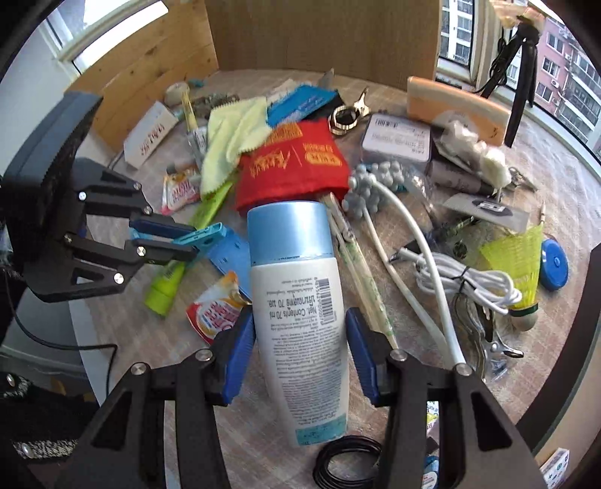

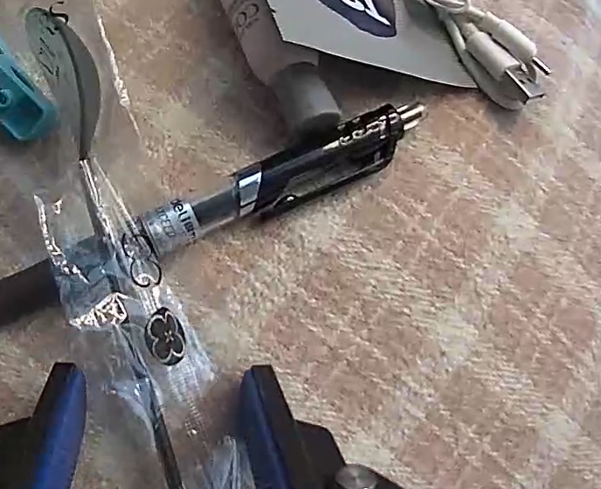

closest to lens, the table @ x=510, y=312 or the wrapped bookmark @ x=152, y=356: the wrapped bookmark
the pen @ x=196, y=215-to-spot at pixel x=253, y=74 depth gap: 0.023 m
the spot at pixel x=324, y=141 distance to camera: 0.140 m
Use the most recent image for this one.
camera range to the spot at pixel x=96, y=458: 0.118 m
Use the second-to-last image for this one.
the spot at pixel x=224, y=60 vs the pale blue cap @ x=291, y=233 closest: the pale blue cap @ x=291, y=233
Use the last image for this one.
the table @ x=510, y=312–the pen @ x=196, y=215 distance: 0.092 m
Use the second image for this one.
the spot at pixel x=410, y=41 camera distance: 0.159 m
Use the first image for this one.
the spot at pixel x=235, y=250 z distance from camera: 0.213 m
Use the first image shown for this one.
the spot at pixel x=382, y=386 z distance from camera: 0.067 m
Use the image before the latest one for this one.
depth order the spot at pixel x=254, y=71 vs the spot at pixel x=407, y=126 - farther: the spot at pixel x=254, y=71
